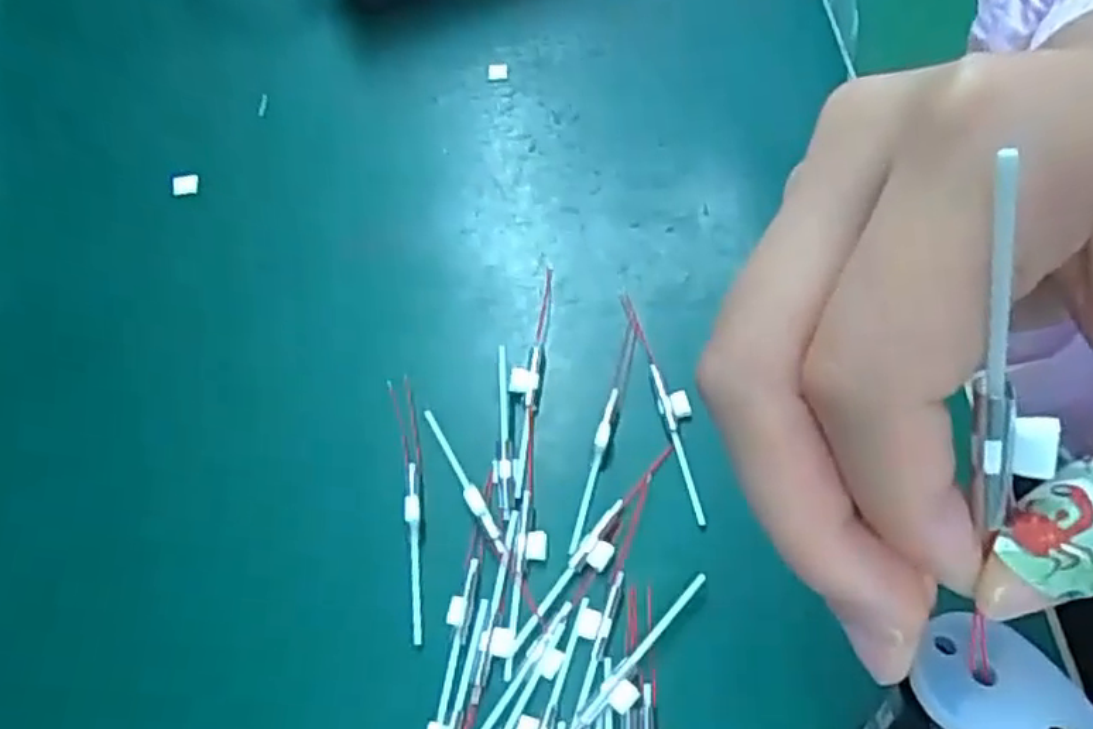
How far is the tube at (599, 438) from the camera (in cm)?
30.2
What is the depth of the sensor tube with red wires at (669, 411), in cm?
30.6
